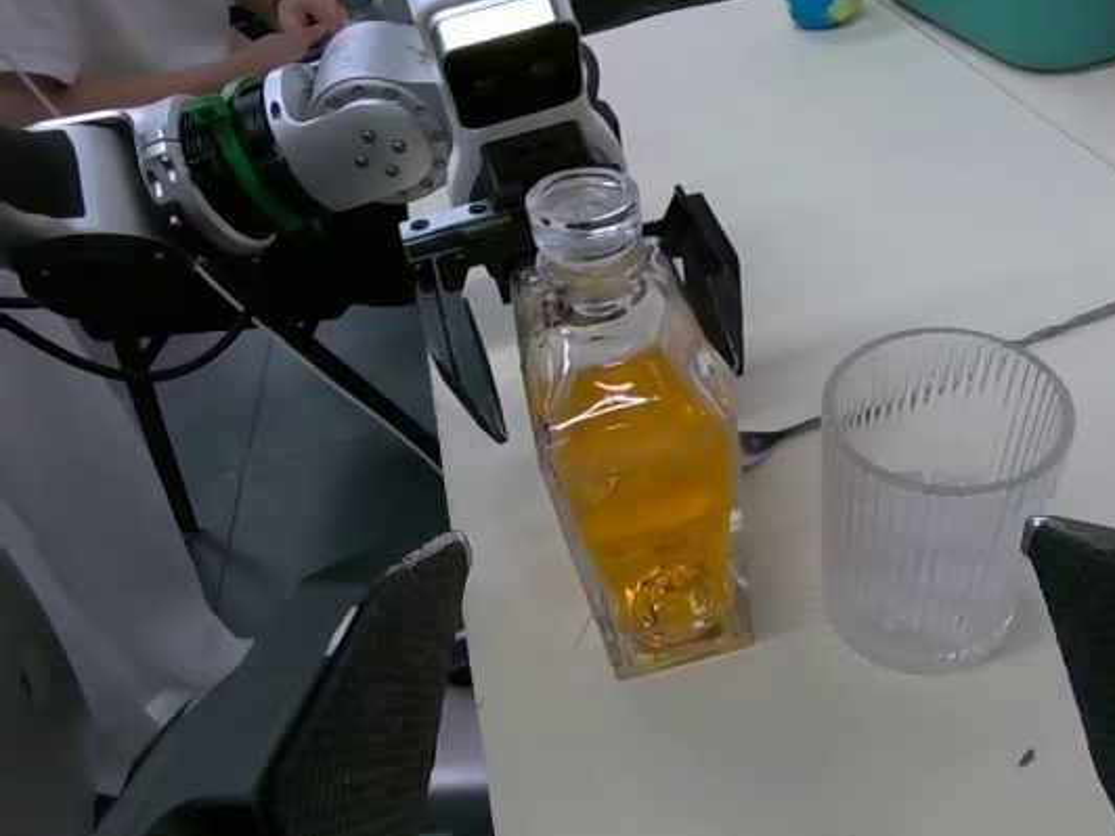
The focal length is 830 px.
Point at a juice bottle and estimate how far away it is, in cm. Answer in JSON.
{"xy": [625, 382], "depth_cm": 20.7}
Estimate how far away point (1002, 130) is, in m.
0.500
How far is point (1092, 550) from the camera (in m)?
0.089
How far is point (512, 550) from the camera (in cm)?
32.7
